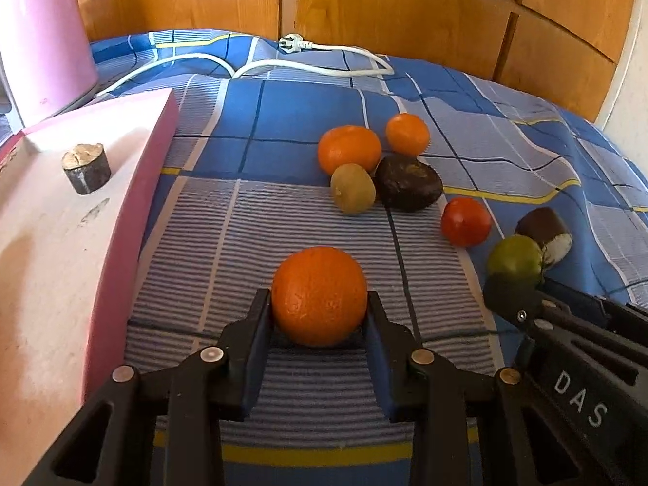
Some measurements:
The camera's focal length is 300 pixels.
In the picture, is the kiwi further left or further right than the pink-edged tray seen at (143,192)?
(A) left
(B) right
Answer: B
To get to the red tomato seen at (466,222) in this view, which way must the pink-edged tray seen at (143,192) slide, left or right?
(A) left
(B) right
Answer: B
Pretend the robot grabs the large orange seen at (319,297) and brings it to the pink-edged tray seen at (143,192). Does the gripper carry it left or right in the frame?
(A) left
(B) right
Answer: A
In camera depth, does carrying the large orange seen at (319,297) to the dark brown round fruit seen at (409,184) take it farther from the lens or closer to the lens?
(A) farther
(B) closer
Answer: A
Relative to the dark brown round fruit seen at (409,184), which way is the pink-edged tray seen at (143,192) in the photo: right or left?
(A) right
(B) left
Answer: B
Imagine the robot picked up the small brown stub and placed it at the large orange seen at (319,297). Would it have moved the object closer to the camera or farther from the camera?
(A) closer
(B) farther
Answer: A
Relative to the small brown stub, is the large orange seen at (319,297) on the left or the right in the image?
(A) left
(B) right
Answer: B
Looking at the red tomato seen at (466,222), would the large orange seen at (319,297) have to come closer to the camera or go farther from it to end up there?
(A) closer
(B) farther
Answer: B
